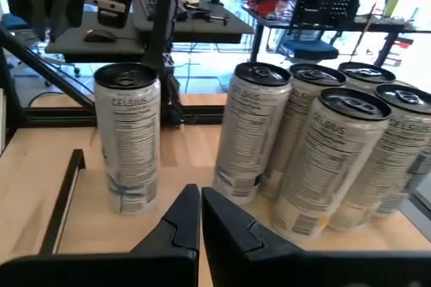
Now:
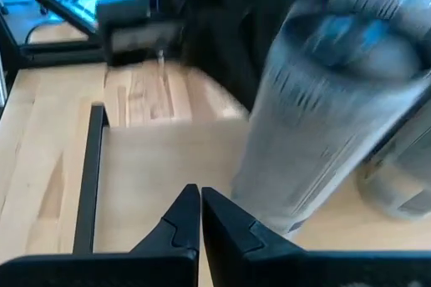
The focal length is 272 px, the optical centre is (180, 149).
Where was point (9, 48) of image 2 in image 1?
[14, 110]
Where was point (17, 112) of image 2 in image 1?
[10, 162]
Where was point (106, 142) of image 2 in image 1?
[80, 180]
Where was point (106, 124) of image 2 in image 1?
[83, 167]
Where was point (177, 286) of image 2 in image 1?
on the gripper
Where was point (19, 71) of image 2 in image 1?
[18, 129]
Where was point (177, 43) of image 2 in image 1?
moved
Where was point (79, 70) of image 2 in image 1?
[70, 131]
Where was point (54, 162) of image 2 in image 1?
[36, 204]
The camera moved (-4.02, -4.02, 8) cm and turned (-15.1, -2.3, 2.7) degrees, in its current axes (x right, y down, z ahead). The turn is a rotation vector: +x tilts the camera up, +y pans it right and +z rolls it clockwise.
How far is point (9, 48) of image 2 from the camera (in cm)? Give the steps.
In image 1: (14, 110)
Lens distortion: small
Without the rotation = (14, 110) rotated by (15.1, 2.3, -2.7) degrees = (14, 42)
Parallax in y = 42 − 48 = -6 px, too small to triangulate
Estimated depth ≈ 54.1 cm
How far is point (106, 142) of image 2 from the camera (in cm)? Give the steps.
In image 1: (80, 180)
Lens distortion: small
Without the rotation = (80, 180) rotated by (15.1, 2.3, -2.7) degrees = (92, 112)
Parallax in y = 112 − 142 = -30 px
Pixels from centre = 112 − 149 = -37 px
Depth = (focal length × move down − pixels from centre × move ahead) / parallax = (272 × (-4.02) − (-37) × 8) / (-30) = (-1093.44 − (-296)) / (-30) = -797.44 / (-30) = 26.6 cm
